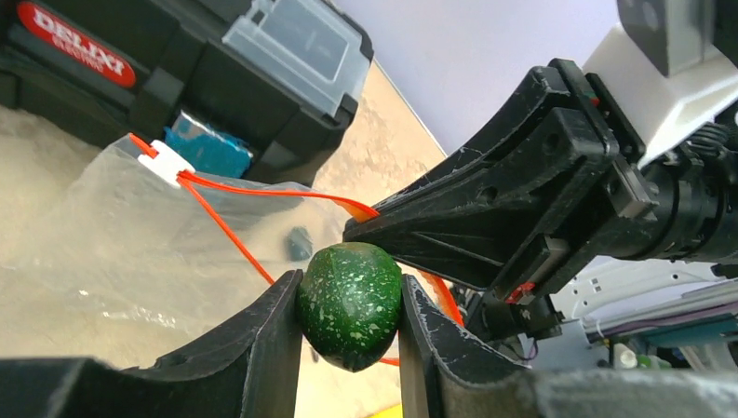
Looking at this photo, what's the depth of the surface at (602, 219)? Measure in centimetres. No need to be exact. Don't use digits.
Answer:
fifteen centimetres
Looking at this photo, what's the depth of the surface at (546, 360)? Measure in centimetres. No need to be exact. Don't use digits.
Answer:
seventy-four centimetres
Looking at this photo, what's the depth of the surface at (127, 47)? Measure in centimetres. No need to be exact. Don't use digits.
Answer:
thirty centimetres
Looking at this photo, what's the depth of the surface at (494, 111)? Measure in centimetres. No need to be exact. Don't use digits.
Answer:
eighty-one centimetres
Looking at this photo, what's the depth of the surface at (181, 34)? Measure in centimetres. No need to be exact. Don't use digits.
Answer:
twenty-nine centimetres
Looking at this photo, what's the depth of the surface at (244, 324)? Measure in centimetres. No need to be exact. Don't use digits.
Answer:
nine centimetres
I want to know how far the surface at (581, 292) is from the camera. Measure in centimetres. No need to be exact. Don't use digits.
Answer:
fifty-three centimetres
